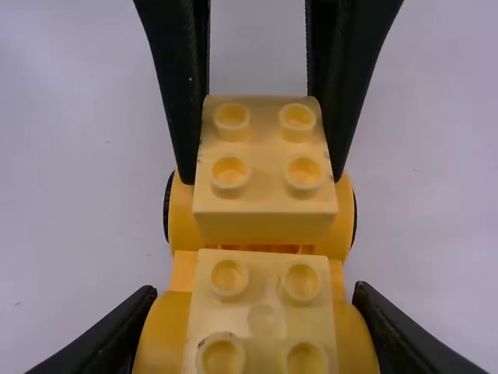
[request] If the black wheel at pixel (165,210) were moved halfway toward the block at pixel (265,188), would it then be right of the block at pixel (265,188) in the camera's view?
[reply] No.
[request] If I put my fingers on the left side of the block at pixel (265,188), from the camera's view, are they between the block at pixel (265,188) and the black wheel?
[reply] Yes.
